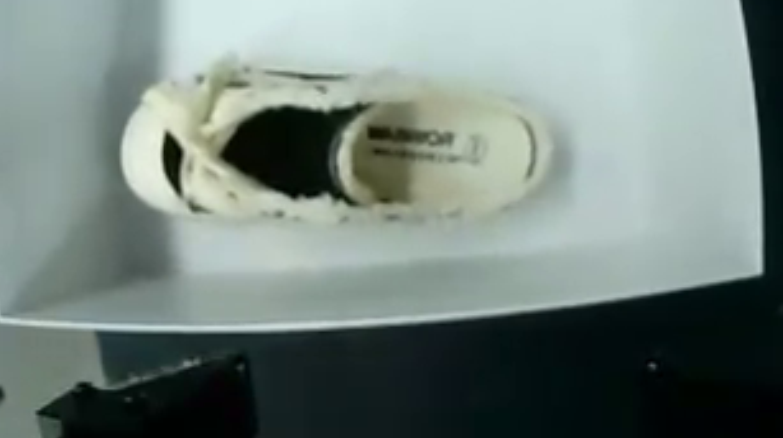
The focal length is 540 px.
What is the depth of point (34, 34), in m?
0.238
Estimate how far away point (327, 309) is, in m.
0.229
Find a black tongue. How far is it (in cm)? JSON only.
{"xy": [284, 148], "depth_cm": 28.4}
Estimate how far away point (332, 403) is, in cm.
34.3
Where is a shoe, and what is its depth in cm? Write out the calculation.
Pixel: (233, 143)
Edges: (330, 223), (341, 78)
Size in the image = √((341 − 330)² + (223 − 78)²) = 145 px
True size ≈ 7.0 cm
Distance = focal length × true size / size in the image = 540 × 7.0 / 145 = 26.1 cm
